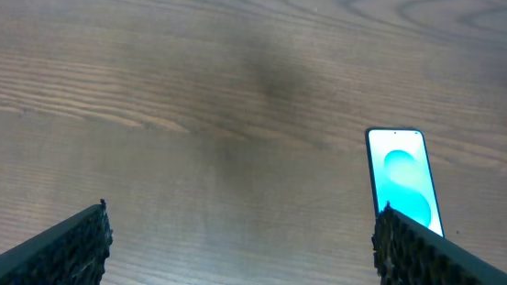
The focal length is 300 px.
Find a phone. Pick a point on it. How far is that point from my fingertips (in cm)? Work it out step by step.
Where the fingertips would meet: at (243, 225), depth ≈ 9.5 cm
Phone: at (402, 180), depth ≈ 36.5 cm
Forward = object depth - fingertip depth = 36.5 - 9.5 = 27.0 cm
Right of the fingertips ≈ 19.3 cm
Down from the fingertips ≈ 4.0 cm
Straight-line distance = √(forward² + right² + down²) = √(27.0² + 19.3² + 4.0²) = 33.4 cm
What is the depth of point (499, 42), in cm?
46.3
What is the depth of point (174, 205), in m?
0.348
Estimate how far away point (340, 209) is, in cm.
35.6
